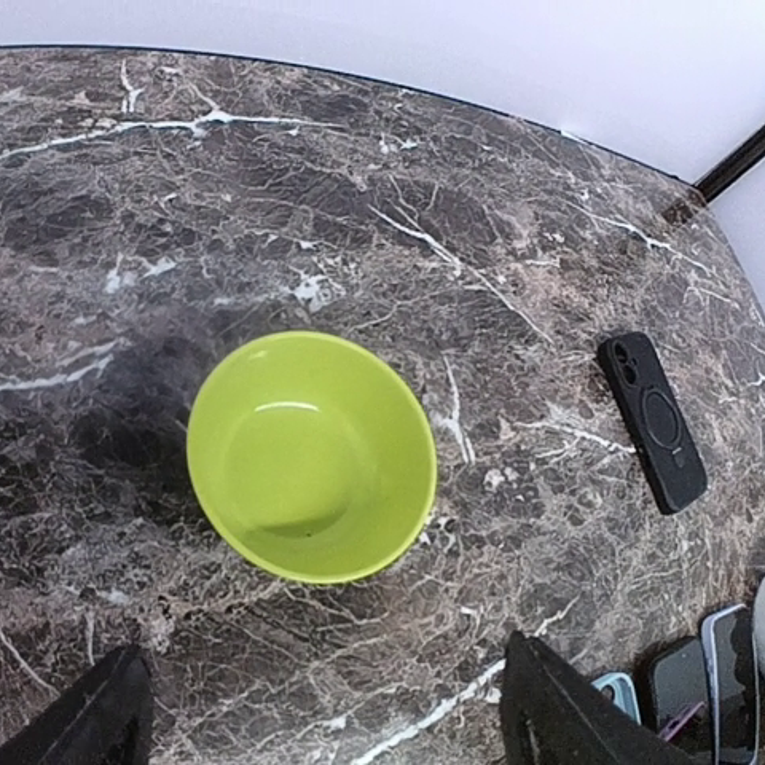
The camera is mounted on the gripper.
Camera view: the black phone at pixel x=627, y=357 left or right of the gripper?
right
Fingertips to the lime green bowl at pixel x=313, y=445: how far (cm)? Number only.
18.2
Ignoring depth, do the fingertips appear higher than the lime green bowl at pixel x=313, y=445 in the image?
no
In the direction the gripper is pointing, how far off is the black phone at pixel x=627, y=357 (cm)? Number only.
30.9
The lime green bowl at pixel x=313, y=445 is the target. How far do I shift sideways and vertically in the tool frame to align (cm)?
left 0.5, then down 5.1
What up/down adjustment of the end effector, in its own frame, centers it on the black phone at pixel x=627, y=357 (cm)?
down 5.3
